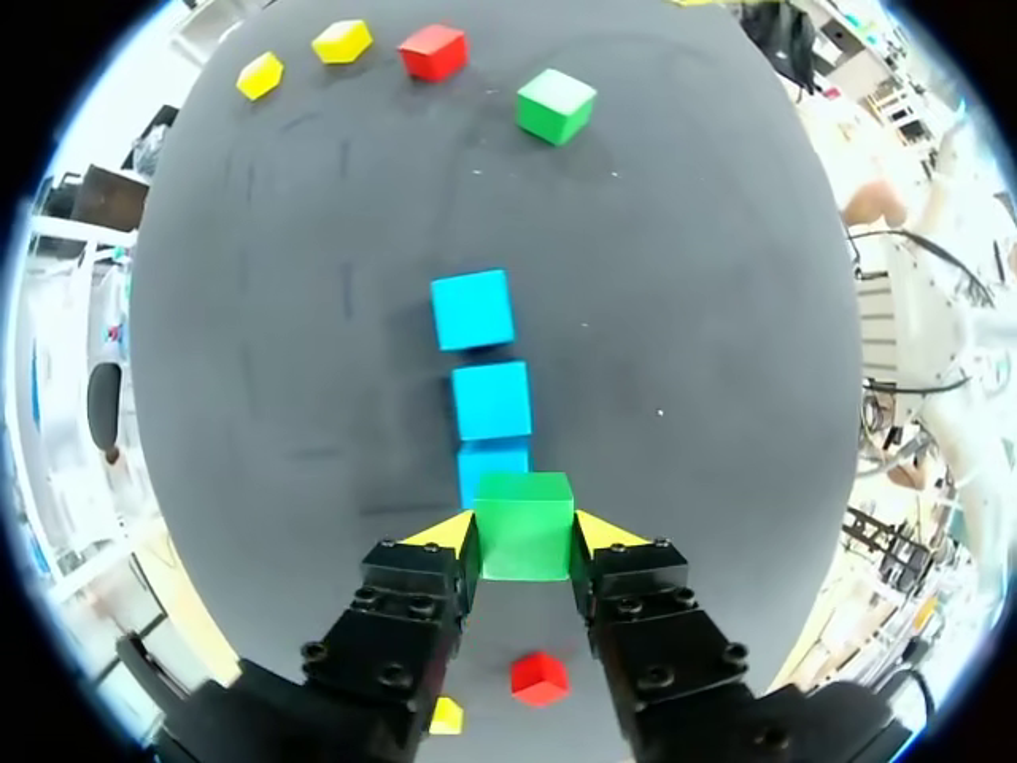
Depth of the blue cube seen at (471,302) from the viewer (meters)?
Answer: 0.131 m
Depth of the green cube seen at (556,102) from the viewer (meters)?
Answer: 0.121 m
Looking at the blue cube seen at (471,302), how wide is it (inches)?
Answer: 1.3 in
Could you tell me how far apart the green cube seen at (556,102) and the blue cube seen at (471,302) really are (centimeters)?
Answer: 11.4 cm
